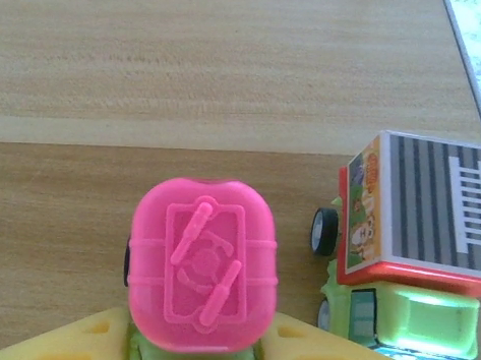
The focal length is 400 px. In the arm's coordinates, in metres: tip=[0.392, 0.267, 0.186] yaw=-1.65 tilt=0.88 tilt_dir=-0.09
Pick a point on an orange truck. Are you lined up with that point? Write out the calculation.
Orange truck: at (420, 245)
Going straight down, the gripper lands at: (193, 330)
Offset right in the image ≈ 0.043 m
Offset up in the image ≈ 0.013 m
Image right, in the arm's axes = (cos(yaw), sin(yaw)) = (cos(-1.65), sin(-1.65)) = (-0.079, -0.997)
Image up, in the arm's axes = (-sin(yaw), cos(yaw)) = (0.997, -0.079)
Move = offset right * image right + offset up * image up = 0.043 * (-0.079, -0.997) + 0.013 * (0.997, -0.079) = (0.010, -0.044) m
Target = tip + move = (0.392, 0.267) + (0.010, -0.044) = (0.402, 0.223) m
Distance to move = sqrt(0.010^2 + (-0.044)^2) = 0.045 m
Lined up (within 0.02 m)? 0.045 >= 0.02, so no
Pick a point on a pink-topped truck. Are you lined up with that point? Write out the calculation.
Pink-topped truck: at (201, 264)
Going straight down, the gripper lands at: (193, 330)
Offset right in the image ≈ 0.001 m
Offset up in the image ≈ 0.007 m
Image right, in the arm's axes = (cos(yaw), sin(yaw)) = (cos(-1.65), sin(-1.65)) = (-0.079, -0.997)
Image up, in the arm's axes = (-sin(yaw), cos(yaw)) = (0.997, -0.079)
Move = offset right * image right + offset up * image up = 0.001 * (-0.079, -0.997) + 0.007 * (0.997, -0.079) = (0.007, -0.002) m
Target = tip + move = (0.392, 0.267) + (0.007, -0.002) = (0.399, 0.265) m
Distance to move = sqrt(0.007^2 + (-0.002)^2) = 0.007 m
Lined up (within 0.02 m)? 0.007 < 0.02, so yes
